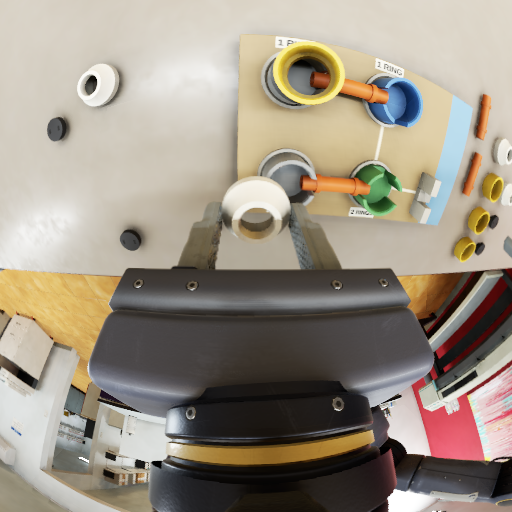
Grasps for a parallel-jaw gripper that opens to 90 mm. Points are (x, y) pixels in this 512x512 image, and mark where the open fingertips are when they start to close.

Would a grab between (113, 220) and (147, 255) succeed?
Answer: Yes

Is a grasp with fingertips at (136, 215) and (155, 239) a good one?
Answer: No

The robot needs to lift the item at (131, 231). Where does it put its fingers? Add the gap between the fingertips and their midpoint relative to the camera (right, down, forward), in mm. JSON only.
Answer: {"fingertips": [[118, 226], [147, 247]], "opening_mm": 53, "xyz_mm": [-175, -27, 278]}

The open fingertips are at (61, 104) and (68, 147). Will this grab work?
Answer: Yes

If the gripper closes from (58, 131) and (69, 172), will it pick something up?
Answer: No

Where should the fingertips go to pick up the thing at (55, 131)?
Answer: [[58, 109], [62, 146]]

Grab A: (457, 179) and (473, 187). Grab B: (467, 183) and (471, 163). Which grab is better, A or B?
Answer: A

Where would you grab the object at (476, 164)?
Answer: [[461, 196], [475, 148]]

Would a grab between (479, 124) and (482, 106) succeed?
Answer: No

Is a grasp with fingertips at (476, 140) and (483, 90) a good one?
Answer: Yes

